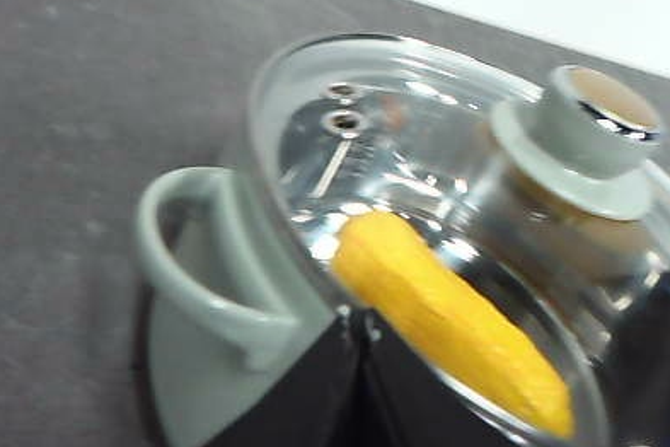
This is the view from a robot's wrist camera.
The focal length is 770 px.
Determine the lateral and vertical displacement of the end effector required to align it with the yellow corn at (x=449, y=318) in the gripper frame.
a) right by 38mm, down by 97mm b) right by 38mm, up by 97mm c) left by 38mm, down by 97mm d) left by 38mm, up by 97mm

a

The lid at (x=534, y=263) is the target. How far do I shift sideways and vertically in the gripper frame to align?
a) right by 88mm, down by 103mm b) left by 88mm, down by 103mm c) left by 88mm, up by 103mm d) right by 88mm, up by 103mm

a

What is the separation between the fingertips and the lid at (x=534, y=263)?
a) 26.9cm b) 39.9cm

a

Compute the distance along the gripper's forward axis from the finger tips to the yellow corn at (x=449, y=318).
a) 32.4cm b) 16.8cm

b

